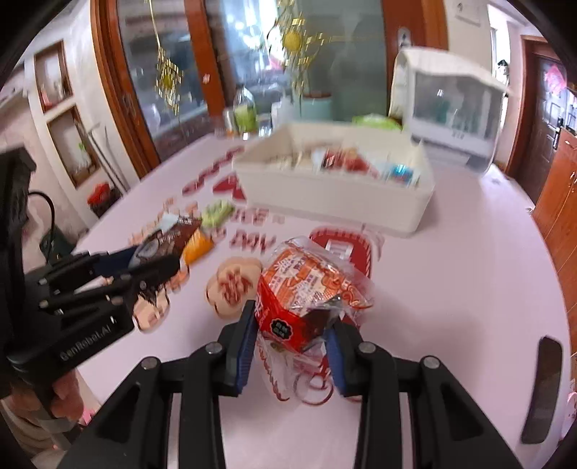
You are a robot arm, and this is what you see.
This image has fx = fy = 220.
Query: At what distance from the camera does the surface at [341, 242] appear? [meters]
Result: 0.304 meters.
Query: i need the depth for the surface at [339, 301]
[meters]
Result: 0.091 meters.
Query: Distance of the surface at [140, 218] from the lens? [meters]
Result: 0.430 meters.
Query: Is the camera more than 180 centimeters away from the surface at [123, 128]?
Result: Nope.
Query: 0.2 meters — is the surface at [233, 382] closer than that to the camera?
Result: Yep.
